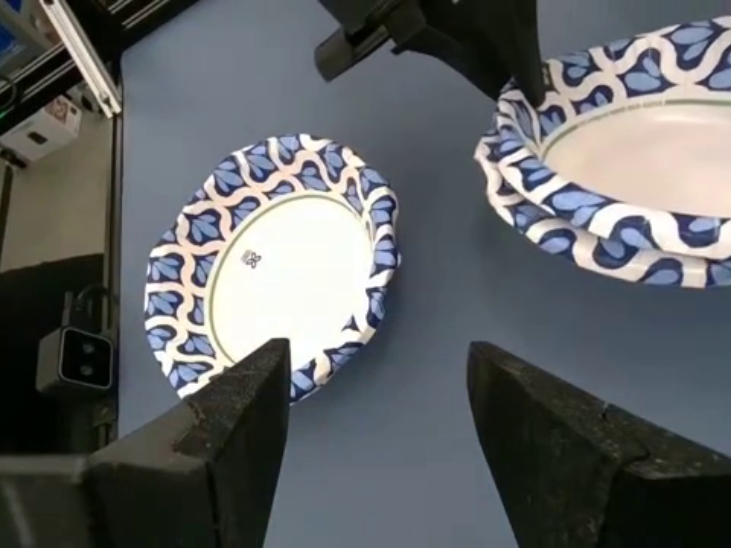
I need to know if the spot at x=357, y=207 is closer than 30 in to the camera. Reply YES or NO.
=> YES
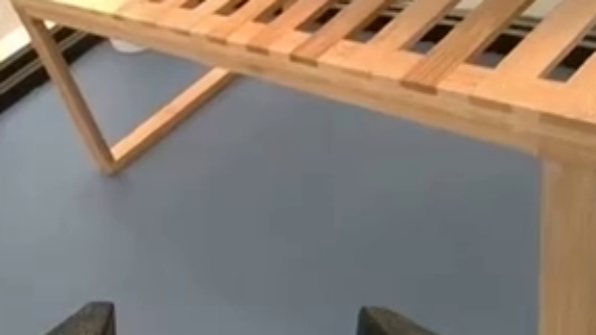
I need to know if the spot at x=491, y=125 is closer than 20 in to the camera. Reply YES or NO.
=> YES
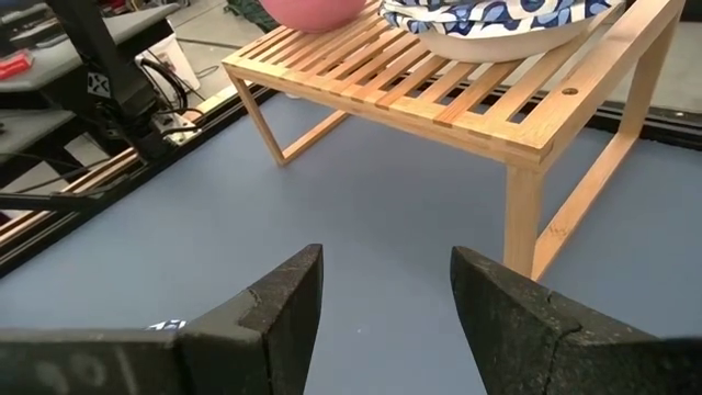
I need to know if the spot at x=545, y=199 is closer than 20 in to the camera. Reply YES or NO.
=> YES
